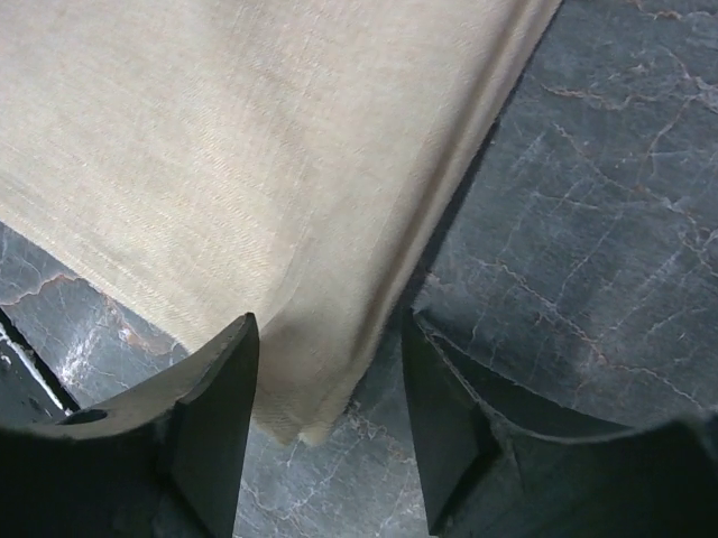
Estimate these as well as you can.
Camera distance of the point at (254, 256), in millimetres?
166 mm
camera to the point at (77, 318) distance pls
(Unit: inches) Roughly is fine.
8 in
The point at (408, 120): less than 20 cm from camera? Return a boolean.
true
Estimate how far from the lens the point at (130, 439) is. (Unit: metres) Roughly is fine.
0.06 m
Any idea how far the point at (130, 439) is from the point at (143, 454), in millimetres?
4 mm
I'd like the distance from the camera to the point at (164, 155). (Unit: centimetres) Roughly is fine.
18 cm
